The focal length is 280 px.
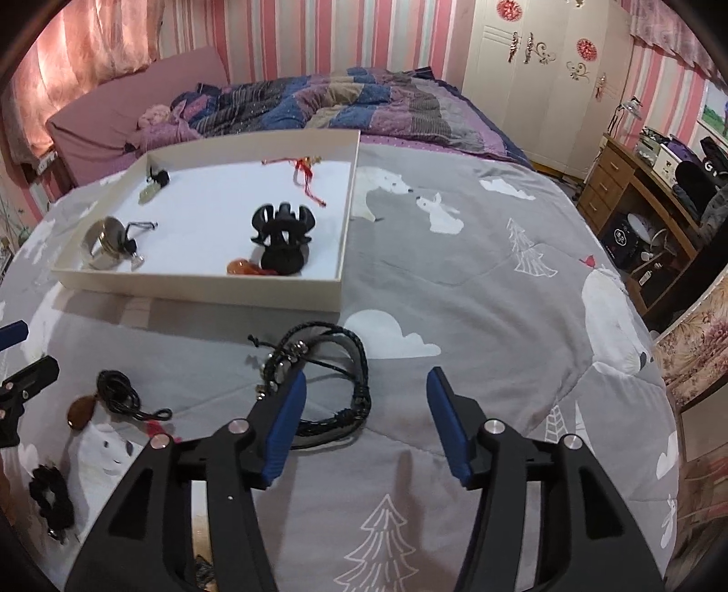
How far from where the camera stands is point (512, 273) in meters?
0.214

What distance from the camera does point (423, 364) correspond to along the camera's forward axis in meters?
0.167

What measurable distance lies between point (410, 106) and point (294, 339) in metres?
1.392

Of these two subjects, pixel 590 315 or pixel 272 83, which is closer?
pixel 590 315

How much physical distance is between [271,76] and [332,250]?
291.8cm

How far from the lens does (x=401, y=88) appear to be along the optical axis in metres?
1.425

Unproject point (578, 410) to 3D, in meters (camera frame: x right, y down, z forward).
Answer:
(0.154, 0.081, 0.147)

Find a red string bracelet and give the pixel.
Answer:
(305, 171)

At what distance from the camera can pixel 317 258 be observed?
0.695ft

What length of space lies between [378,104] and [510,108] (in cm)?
138.0

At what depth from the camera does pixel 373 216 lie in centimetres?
24.4

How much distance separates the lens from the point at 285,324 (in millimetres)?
177

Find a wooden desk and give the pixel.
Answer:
(637, 191)

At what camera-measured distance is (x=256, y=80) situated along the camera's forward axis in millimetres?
2001

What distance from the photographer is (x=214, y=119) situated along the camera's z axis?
0.937 m

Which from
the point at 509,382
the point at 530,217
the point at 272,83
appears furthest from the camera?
the point at 272,83

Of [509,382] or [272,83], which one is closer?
[509,382]

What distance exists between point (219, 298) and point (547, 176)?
289.0cm

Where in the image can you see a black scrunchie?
(50, 497)

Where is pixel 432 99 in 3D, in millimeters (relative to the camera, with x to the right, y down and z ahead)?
(385, -1127, 1253)

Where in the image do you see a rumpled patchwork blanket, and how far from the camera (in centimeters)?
(319,105), 101.0 centimeters
